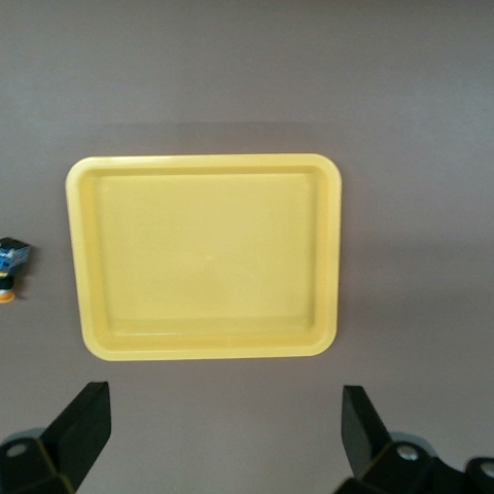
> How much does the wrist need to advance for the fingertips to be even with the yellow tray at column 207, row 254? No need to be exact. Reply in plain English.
I'd say 37 centimetres.
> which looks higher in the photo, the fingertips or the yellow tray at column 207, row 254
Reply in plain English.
In the photo, the yellow tray at column 207, row 254 appears higher than the fingertips.
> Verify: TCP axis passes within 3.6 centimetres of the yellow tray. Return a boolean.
false
